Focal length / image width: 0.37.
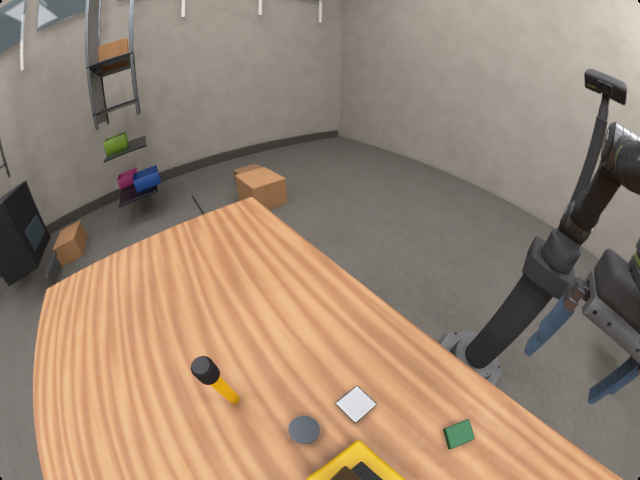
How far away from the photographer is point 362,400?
0.352 m

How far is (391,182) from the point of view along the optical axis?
3109 millimetres

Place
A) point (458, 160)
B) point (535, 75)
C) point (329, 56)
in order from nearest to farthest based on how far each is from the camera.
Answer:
point (535, 75) → point (458, 160) → point (329, 56)

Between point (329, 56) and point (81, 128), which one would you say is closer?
point (81, 128)

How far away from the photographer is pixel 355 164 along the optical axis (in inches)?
143.18

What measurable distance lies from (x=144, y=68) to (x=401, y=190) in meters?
4.105

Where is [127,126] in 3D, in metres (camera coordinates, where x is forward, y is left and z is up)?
(2.466, 2.856, 1.684)

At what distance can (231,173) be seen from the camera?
10.936 ft

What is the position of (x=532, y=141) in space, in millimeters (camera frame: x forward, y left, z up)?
(2245, -3012, 1396)

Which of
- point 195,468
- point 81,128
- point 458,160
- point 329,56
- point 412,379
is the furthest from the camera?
point 329,56

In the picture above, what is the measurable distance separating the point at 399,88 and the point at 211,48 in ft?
10.832

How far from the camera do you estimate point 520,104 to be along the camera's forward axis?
2.148m

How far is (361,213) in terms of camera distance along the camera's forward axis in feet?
7.952

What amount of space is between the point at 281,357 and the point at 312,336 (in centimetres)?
8.0

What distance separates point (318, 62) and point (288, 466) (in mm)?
5388

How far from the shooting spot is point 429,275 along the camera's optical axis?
5.628 feet

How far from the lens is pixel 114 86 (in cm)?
200.3

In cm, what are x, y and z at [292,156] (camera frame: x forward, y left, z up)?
(392.4, 47.1, 143.0)

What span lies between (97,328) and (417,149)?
15.209 feet

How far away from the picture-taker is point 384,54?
3442 millimetres

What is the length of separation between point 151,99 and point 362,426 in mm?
4156

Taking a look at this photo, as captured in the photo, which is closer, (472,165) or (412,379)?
(412,379)

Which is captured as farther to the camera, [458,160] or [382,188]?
[458,160]
